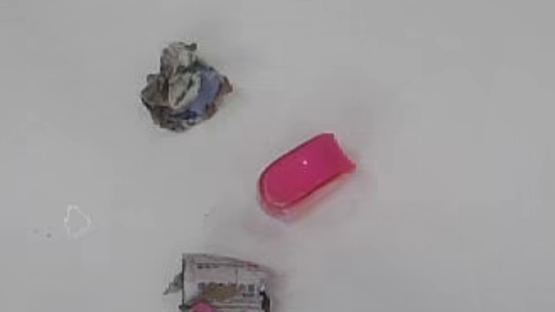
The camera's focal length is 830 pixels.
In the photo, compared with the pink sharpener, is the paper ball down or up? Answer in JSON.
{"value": "down"}
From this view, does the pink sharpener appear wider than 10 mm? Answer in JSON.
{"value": true}
